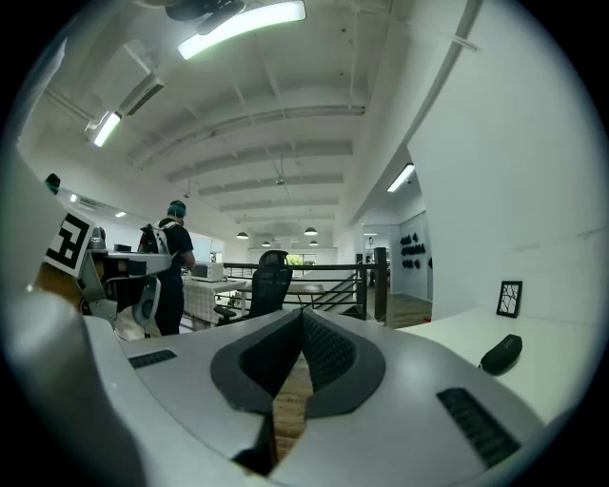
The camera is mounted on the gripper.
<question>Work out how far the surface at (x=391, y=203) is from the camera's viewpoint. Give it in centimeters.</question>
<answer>about 405.3 centimeters</answer>
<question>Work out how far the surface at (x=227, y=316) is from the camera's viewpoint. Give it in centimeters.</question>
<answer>about 96.5 centimeters</answer>
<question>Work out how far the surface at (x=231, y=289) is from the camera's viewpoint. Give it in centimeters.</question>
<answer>about 151.4 centimeters</answer>
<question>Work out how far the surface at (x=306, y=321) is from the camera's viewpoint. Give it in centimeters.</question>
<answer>about 9.7 centimeters</answer>
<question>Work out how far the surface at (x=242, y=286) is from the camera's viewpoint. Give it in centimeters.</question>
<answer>about 173.2 centimeters</answer>
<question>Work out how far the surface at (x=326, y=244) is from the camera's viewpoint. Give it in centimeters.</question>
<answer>about 521.0 centimeters</answer>
